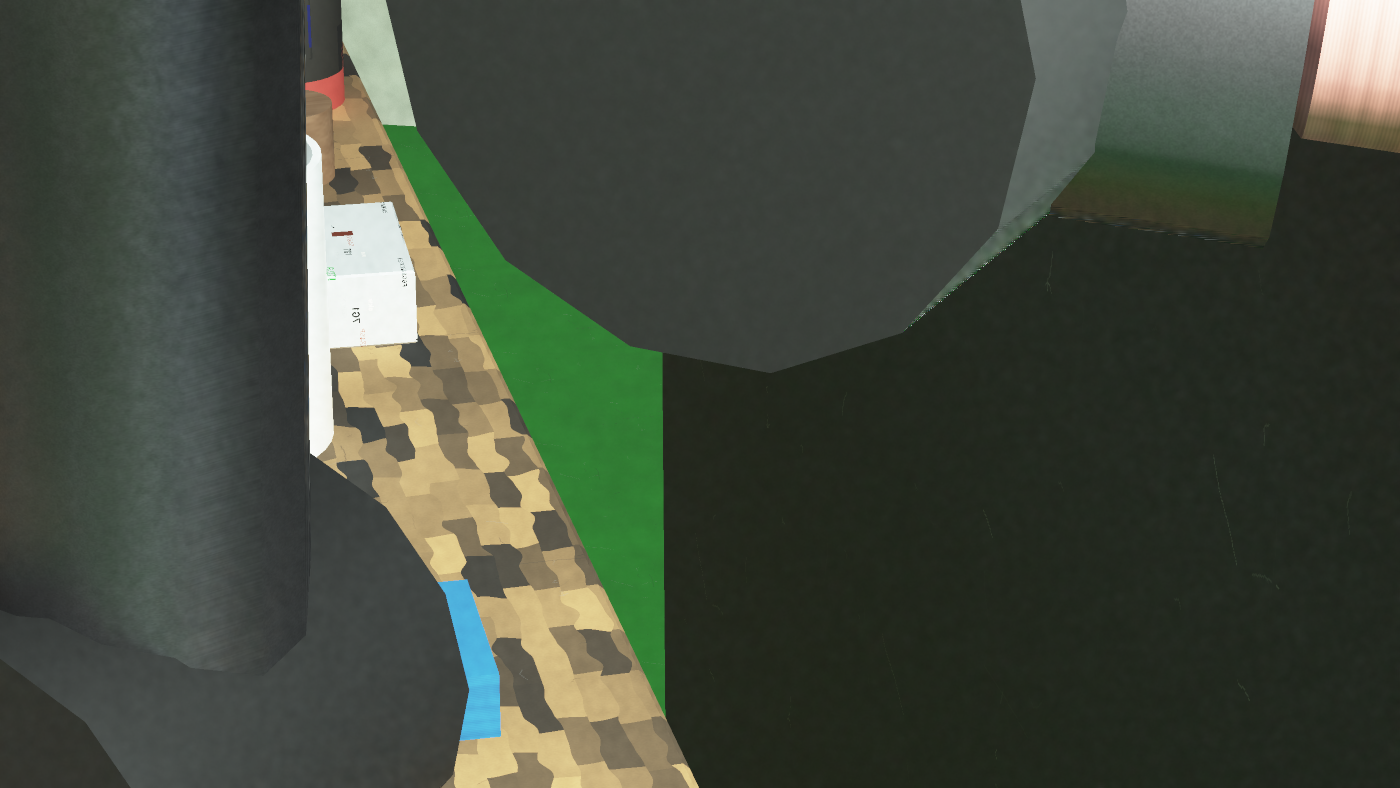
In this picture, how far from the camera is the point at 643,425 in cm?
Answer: 354.4 cm
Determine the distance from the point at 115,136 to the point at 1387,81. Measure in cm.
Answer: 29.0 cm
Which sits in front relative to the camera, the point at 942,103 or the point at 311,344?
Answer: the point at 942,103
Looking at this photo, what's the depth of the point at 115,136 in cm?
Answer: 79.3 cm
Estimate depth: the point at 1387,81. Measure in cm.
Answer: 60.6 cm
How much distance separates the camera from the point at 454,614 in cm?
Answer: 119.5 cm
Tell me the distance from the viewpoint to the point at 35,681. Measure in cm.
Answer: 82.2 cm
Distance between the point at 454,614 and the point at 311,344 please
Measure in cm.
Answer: 17.2 cm
